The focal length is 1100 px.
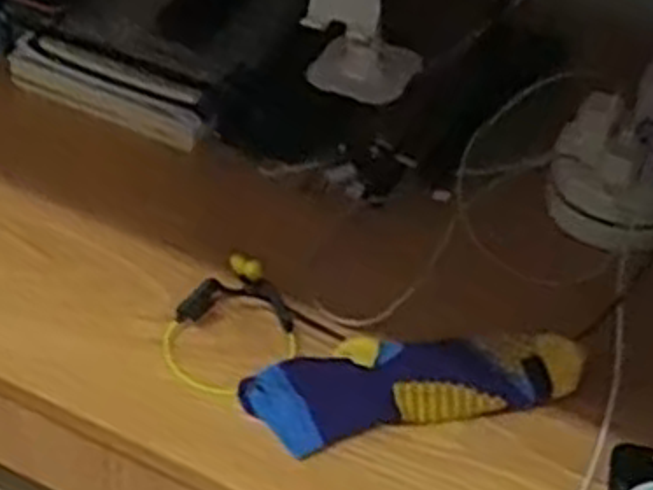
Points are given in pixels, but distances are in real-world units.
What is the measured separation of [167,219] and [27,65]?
21.3cm

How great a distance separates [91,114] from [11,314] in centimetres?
21.2

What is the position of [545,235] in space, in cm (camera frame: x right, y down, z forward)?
(20.0, -0.8, 101.1)

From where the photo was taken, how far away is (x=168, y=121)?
3.293ft

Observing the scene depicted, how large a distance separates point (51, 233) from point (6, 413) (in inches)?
6.38

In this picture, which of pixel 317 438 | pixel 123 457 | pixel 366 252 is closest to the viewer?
pixel 317 438

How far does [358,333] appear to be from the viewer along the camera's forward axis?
2.757 ft

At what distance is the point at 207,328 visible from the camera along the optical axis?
0.846 m

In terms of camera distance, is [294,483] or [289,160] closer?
[294,483]

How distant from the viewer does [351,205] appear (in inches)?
38.30

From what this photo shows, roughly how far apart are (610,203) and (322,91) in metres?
0.268

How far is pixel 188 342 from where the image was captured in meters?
0.838

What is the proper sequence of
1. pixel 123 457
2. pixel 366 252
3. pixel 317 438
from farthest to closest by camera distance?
pixel 366 252, pixel 123 457, pixel 317 438

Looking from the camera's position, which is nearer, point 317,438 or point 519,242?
point 317,438

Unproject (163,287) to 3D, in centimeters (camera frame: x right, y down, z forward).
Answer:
(-13.8, 3.6, 92.5)

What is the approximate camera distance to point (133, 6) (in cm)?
103.7

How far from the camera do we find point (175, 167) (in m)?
0.989

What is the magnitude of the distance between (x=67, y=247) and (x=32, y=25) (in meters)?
0.233

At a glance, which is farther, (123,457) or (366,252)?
(366,252)

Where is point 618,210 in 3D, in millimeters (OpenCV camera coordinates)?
(237, -27, 901)

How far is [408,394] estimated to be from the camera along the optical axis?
801mm

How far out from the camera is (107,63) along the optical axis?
1023 millimetres

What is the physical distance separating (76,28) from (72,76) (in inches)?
1.80
